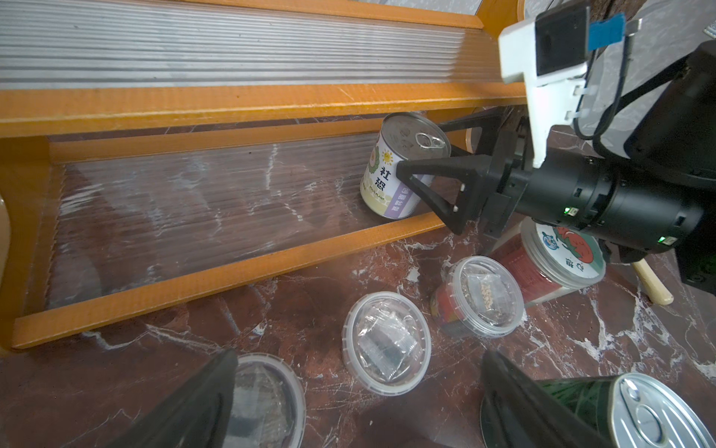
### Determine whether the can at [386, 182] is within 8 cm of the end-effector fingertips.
no

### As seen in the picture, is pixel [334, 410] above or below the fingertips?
below

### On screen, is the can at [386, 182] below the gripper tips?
no

